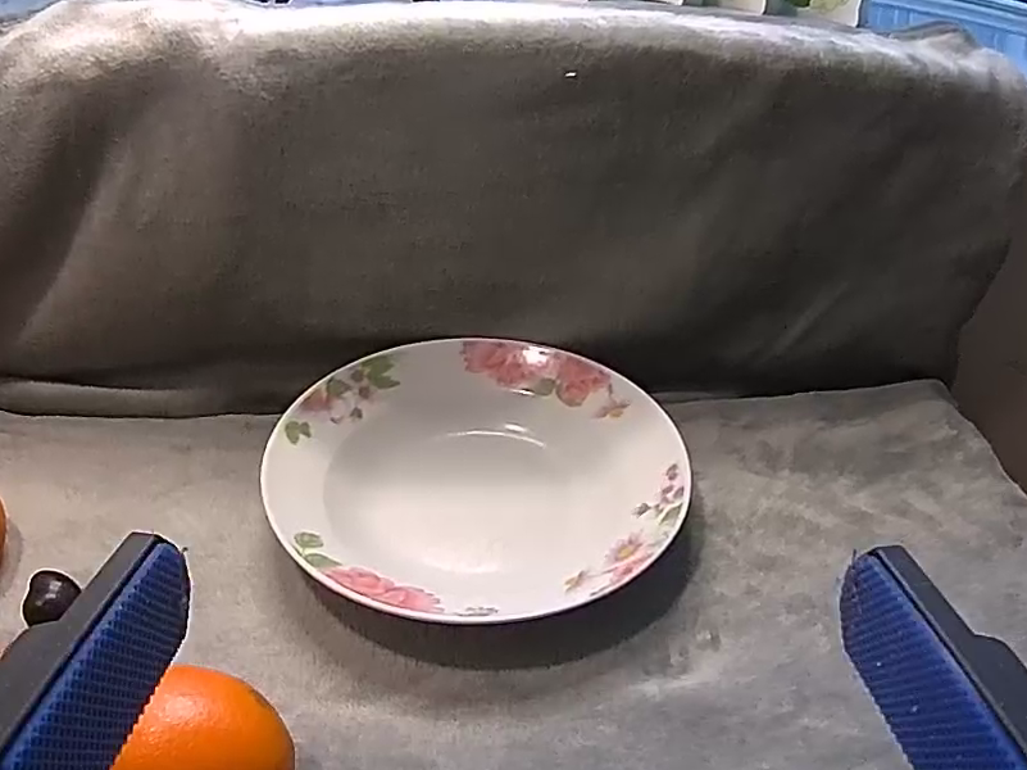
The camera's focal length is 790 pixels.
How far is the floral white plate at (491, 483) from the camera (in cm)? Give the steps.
Actual span ≈ 17.9 cm
Opposite edges: (262, 480), (690, 480)
Apparent span = 690 - 262 = 428 px
Distance from the camera = focal length × actual span / apparent span = 790 × 17.9 / 428 = 33.0 cm
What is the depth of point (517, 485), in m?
0.355
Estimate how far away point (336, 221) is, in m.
0.355
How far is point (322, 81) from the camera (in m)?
0.329
